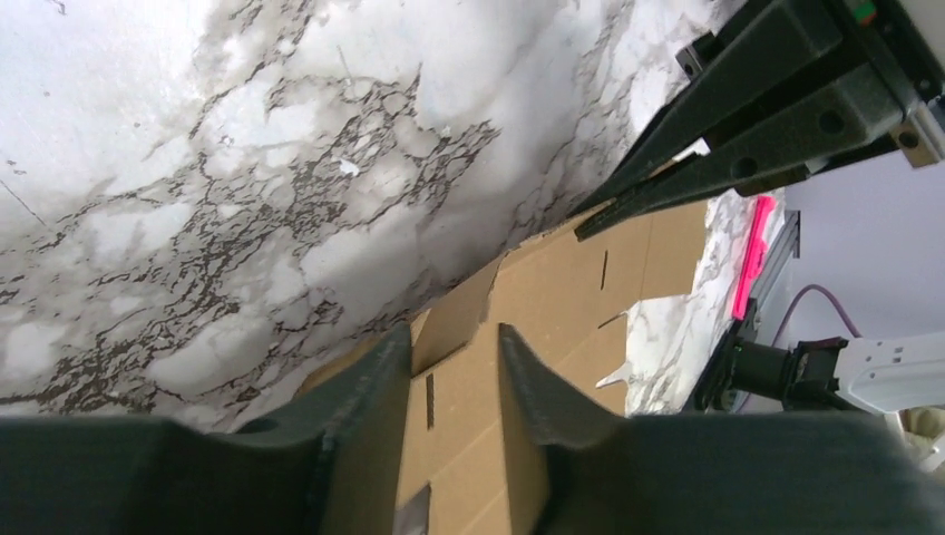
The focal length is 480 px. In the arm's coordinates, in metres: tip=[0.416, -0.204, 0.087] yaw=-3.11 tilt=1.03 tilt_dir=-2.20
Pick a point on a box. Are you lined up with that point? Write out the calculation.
Box: pixel (559, 289)
Going straight down, the gripper lands at: (337, 304)
Gap right in the picture ≈ 0.126 m
Gap up in the picture ≈ -0.006 m, after correcting for the viewing angle (in raw pixels, the point is above the landing spot)
Picture right, in the arm's axes = (cos(yaw), sin(yaw)) = (cos(-3.11), sin(-3.11)) = (-1.000, -0.032)
Picture up, in the arm's axes = (-sin(yaw), cos(yaw)) = (0.032, -1.000)
Move = gap right * picture right + gap up * picture up = 0.126 * (-1.000, -0.032) + (-0.006) * (0.032, -1.000) = (-0.126, 0.002) m
New position = tip + move = (0.416, -0.204) + (-0.126, 0.002) = (0.290, -0.202) m
Length of the move = sqrt((-0.126)^2 + 0.002^2) = 0.126 m
Lined up (within 0.02 m)? 0.126 >= 0.02, so no
